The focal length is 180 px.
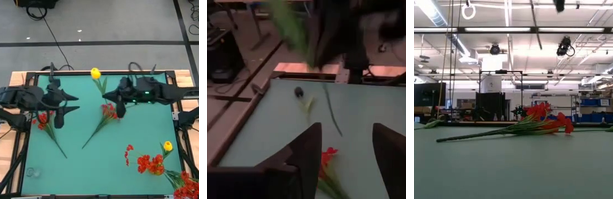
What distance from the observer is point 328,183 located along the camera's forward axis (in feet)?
1.401

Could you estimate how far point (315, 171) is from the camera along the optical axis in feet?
0.277

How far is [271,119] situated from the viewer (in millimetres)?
659

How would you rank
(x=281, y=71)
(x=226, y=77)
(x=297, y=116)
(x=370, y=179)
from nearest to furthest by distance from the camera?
(x=370, y=179), (x=297, y=116), (x=281, y=71), (x=226, y=77)

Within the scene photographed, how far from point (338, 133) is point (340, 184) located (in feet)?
0.534

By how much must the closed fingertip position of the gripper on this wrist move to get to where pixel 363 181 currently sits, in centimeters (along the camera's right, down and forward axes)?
(11.8, 18.8, 33.1)

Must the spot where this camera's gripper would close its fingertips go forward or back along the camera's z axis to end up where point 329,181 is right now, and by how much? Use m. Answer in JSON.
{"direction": "forward", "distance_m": 0.326}

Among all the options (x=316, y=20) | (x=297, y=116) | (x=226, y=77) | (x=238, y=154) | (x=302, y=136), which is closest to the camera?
(x=302, y=136)

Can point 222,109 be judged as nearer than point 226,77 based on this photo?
Yes

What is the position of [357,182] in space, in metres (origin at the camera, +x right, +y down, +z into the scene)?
(0.128, 0.210, 0.438)

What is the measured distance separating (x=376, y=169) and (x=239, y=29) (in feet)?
14.632

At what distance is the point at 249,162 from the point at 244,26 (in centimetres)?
442.4

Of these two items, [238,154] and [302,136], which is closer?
[302,136]

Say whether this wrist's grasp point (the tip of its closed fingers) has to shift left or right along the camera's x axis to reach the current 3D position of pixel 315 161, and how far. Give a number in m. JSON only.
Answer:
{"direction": "left", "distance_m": 0.022}

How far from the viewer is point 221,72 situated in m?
2.569

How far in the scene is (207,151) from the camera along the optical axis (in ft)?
5.783

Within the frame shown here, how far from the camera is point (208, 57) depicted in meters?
2.427

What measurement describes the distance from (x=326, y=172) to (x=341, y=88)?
0.377m

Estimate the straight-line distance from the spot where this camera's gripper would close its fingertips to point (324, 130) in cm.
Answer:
48.3

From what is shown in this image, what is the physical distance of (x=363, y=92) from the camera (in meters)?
0.694

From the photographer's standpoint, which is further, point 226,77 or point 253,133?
point 226,77

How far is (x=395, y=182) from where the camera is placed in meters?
0.071

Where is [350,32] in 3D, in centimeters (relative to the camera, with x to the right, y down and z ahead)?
(5.3, -7.9, 20.8)

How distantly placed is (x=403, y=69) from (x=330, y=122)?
426 mm

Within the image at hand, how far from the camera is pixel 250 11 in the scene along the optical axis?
335.6 centimetres

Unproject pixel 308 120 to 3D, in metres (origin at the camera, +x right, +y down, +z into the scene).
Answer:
(0.011, 0.074, 0.625)

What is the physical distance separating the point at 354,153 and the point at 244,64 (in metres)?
2.773
